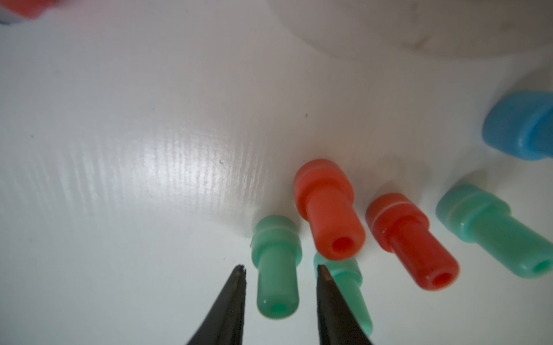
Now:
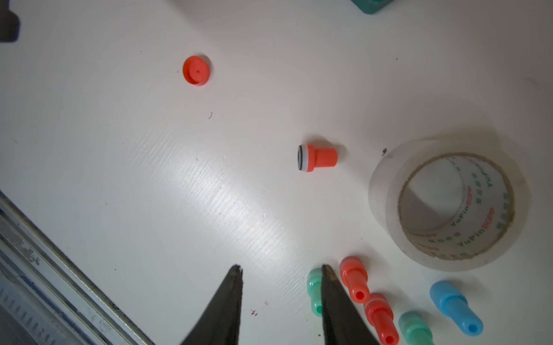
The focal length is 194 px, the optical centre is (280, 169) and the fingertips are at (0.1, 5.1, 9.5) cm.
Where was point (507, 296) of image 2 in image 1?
out of view
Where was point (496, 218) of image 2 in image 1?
out of view
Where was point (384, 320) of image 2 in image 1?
[411, 238]
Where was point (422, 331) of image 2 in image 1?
[490, 212]
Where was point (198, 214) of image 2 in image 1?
out of view
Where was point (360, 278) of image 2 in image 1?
[337, 200]
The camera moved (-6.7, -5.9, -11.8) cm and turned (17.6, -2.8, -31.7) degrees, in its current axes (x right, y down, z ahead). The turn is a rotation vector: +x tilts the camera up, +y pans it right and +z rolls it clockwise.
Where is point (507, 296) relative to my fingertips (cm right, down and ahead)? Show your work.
Match in image 1: out of view, so can't triangulate
Estimated depth ≈ 19.5 cm
Right of the camera ≈ 22.9 cm
Down from the camera ≈ 12.1 cm
Offset = (right, down, depth) - fingertips = (22.9, 12.1, 19.5) - (0.1, 5.1, 9.5) = (22.8, 7.0, 10.0) cm
Would the fingertips close on that exact spot? no
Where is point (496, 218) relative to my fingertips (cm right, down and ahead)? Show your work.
Match in image 1: out of view, so can't triangulate
Estimated depth ≈ 15.5 cm
Right of the camera = (x - centre x) · depth / focal length = (496 - 280) · 15.5 / 194 = 17.3 cm
Down from the camera = (y - centre y) · depth / focal length = (218 - 169) · 15.5 / 194 = 3.9 cm
Offset = (right, down, depth) - fingertips = (17.3, 3.9, 15.5) - (0.1, 5.1, 9.5) = (17.2, -1.2, 6.0) cm
Would the fingertips close on that exact spot? no
